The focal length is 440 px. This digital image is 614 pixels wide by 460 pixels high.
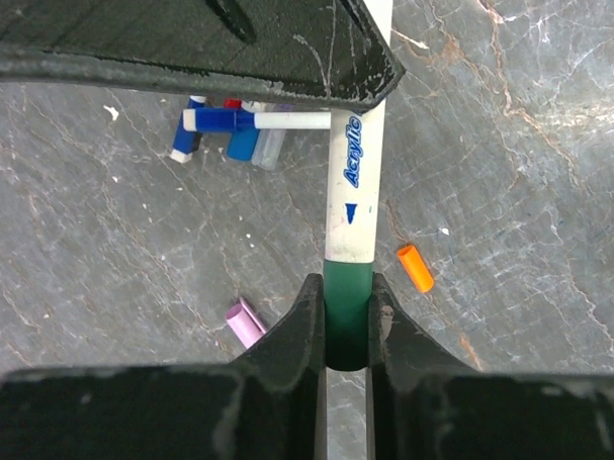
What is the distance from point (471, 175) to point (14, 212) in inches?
13.10

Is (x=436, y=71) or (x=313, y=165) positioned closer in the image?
(x=436, y=71)

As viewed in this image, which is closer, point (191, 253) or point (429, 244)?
point (429, 244)

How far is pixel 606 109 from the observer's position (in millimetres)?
216

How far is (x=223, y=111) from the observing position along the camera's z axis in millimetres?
248

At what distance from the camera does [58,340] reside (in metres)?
0.399

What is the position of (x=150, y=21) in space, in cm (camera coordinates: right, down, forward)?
(-2.4, -3.2, 7.0)

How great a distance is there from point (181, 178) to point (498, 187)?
8.02 inches

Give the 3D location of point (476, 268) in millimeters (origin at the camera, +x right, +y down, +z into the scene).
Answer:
(110, 25, 272)

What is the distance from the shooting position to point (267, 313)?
0.329 meters

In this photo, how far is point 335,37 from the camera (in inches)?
3.44

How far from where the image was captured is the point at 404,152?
25.5 cm

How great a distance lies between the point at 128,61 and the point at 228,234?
0.244 meters

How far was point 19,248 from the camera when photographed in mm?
366

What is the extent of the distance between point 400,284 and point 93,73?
0.821ft

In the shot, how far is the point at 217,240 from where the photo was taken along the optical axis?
0.315 m

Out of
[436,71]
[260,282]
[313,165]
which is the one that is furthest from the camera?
[260,282]

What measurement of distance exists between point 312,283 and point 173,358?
28.2 cm

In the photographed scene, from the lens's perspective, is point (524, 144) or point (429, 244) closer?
point (524, 144)

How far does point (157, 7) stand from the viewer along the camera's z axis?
0.230ft

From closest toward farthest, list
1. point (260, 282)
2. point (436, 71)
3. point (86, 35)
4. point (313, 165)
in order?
point (86, 35) < point (436, 71) < point (313, 165) < point (260, 282)

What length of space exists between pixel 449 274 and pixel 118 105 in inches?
9.44

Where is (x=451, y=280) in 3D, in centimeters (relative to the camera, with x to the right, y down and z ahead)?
(9.5, 3.3, 28.0)
